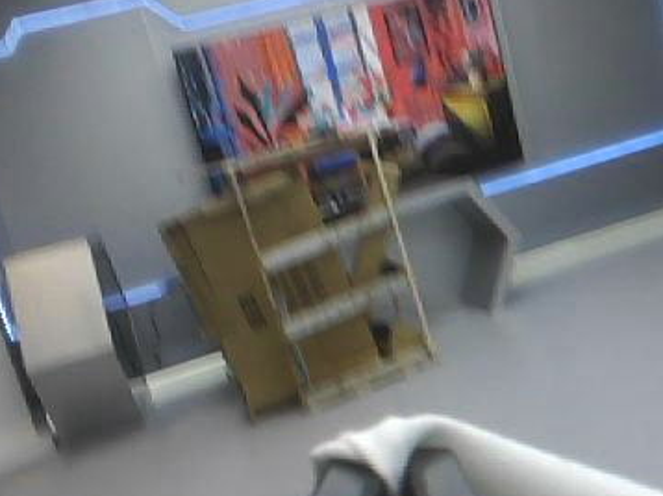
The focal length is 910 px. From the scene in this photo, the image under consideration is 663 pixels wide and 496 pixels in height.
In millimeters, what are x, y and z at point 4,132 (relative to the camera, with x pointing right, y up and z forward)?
(-1946, 690, 5676)

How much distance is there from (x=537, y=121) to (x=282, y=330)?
2.28m

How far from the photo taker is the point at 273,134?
220.84 inches

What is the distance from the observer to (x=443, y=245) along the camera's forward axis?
5.42 m

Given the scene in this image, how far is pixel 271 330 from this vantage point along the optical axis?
179.75 inches

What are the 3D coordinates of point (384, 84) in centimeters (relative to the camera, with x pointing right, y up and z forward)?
(32.4, 100.3, 561.3)

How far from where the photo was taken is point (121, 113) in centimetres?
571.0

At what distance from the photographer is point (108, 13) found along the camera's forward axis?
18.570ft

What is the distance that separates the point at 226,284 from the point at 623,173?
283.8cm

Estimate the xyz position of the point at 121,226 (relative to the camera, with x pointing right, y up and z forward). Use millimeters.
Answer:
(-1289, 129, 5753)

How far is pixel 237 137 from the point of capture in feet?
18.37

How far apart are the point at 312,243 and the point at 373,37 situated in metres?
1.78

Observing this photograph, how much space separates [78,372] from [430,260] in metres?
2.08

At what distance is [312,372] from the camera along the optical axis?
15.057ft

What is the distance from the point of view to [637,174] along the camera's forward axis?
588.0cm

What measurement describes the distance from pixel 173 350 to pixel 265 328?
146.8 cm

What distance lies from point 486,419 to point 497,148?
253.6 centimetres

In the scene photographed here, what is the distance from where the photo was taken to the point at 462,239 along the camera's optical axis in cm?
541.9
